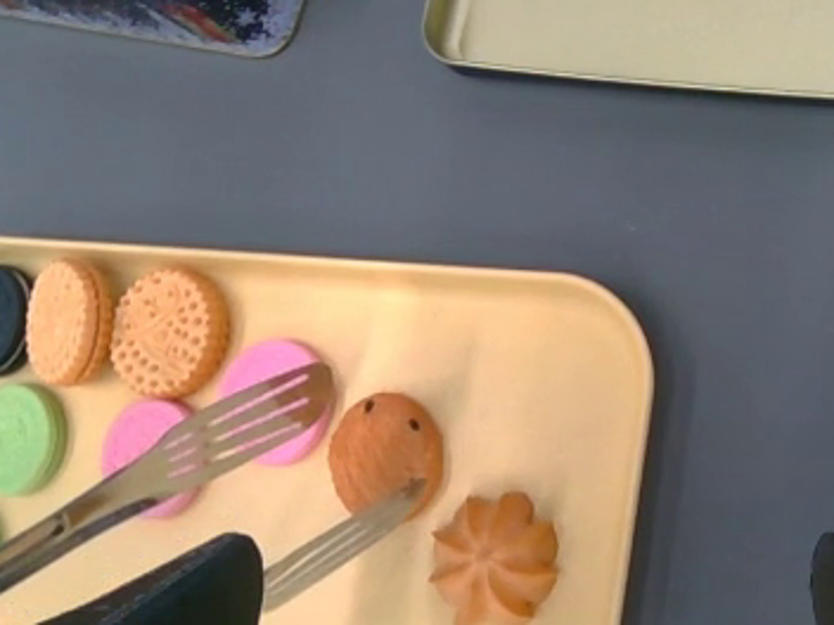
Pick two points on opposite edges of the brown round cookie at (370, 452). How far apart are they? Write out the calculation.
True size ≈ 3.8 cm
Opposite edges: (330, 451), (444, 456)
Size in the image = √((444 − 330)² + (456 − 451)²) = 114 px
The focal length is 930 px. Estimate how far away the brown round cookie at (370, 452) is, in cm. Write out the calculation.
Distance = focal length × true size ÷ size in the image = 930 × 3.8 ÷ 114 = 31.0 cm
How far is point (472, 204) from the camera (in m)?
0.315
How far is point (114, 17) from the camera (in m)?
0.352
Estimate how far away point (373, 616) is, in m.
0.307
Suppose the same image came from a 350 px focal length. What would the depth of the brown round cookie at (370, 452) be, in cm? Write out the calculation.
Distance = focal length × true size ÷ size in the image = 350 × 3.8 ÷ 114 = 11.7 cm
